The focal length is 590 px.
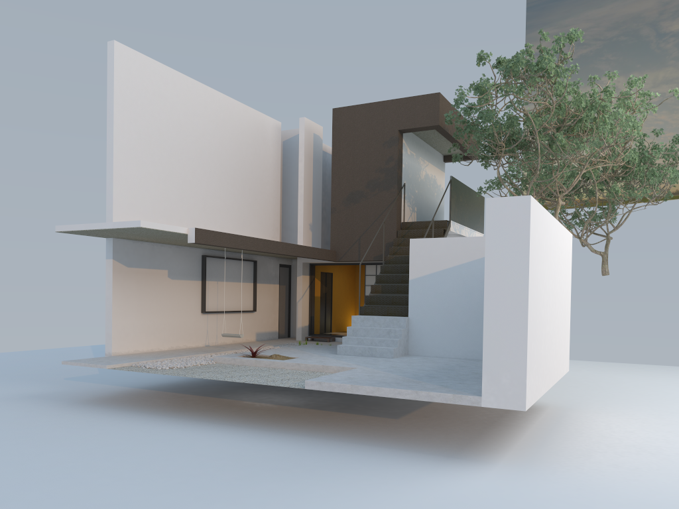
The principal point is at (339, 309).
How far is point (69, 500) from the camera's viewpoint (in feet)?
17.2

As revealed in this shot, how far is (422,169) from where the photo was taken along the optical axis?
15.2 m

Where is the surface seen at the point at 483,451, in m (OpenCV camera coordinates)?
(1.76, 1.73, 7.14)

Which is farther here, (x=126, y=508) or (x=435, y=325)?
(x=435, y=325)

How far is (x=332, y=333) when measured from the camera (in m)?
16.3

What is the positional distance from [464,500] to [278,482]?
5.98ft

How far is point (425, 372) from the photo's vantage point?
8.76m

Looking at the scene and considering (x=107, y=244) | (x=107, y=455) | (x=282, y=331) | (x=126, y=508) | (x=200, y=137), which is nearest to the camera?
(x=126, y=508)

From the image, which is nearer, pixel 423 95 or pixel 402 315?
pixel 402 315

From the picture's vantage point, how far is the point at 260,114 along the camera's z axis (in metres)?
14.8

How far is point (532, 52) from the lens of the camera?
10.4 meters

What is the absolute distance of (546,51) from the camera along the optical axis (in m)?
10.1

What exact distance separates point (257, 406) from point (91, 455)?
3432mm

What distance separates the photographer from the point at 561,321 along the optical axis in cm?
901

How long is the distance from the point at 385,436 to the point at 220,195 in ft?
25.9

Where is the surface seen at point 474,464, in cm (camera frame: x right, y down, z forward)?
(151, 174, 657)

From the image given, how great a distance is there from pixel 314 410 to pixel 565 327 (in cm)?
433

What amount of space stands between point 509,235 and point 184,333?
8.11 metres

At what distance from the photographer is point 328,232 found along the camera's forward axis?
59.5ft

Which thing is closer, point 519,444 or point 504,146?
point 519,444

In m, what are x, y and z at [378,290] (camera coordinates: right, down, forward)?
(0.83, -0.40, 12.33)

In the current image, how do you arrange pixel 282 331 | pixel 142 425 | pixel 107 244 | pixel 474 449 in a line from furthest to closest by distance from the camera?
pixel 282 331, pixel 107 244, pixel 142 425, pixel 474 449

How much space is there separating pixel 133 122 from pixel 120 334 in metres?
4.04
